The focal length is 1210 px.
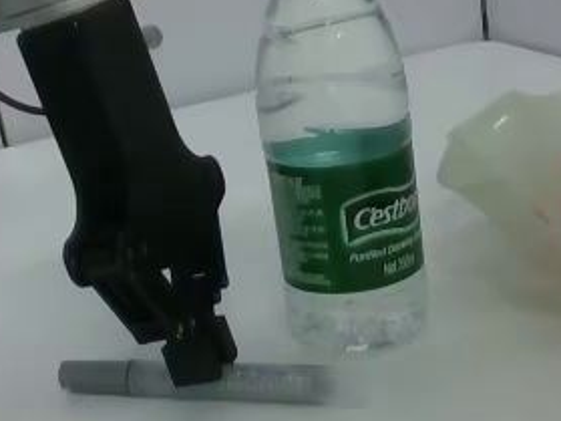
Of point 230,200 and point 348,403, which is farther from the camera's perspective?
point 230,200

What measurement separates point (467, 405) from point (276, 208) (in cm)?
11.3

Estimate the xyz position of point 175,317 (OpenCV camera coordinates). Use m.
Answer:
(-0.039, 0.039, 0.448)

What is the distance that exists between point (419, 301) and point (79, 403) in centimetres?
14.4

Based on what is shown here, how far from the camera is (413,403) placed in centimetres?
44.8

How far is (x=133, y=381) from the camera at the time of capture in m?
0.49

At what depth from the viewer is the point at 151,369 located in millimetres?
493

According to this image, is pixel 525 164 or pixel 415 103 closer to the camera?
pixel 525 164

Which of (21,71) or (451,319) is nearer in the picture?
(451,319)

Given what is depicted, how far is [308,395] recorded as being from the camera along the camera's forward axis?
45.8 cm

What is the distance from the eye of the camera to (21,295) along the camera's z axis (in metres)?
0.61

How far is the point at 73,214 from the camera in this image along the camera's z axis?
0.72 m

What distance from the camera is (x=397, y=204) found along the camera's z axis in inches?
18.78

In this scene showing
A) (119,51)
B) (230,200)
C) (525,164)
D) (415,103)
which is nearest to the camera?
(119,51)

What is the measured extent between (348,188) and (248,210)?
0.22 metres

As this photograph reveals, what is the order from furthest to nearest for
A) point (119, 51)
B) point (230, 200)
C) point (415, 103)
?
point (415, 103) → point (230, 200) → point (119, 51)

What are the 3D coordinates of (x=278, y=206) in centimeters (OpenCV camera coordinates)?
(-0.1, -0.2, 48.9)

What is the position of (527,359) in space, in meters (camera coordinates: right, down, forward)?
(0.095, 0.057, 0.468)

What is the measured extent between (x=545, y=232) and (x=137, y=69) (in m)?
0.17

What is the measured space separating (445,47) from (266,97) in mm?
553

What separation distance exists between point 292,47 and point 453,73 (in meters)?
0.47

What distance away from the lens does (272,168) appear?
48.4cm

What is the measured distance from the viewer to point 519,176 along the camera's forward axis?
58.0 cm
